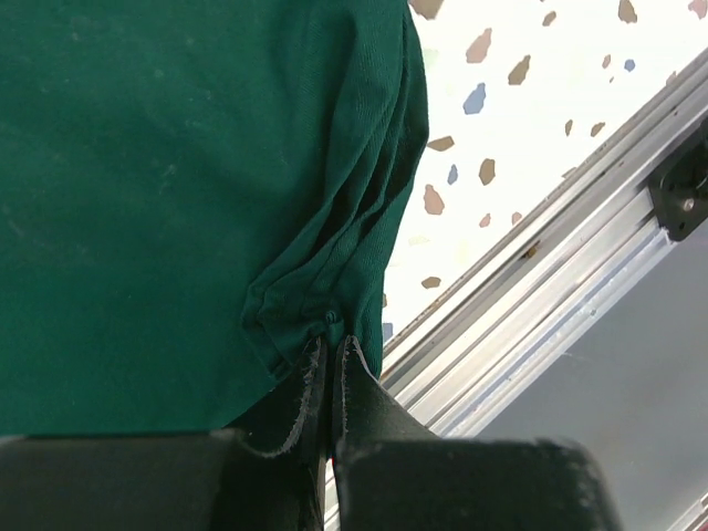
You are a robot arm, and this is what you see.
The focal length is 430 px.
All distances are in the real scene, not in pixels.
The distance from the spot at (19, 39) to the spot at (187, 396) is 6.5 inches.
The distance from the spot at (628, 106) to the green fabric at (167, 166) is 11.3 inches.
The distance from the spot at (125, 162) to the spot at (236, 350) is 4.0 inches.
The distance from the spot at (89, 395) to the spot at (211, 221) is 4.1 inches.
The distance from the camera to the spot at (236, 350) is 8.7 inches.
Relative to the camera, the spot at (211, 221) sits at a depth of 7.9 inches.
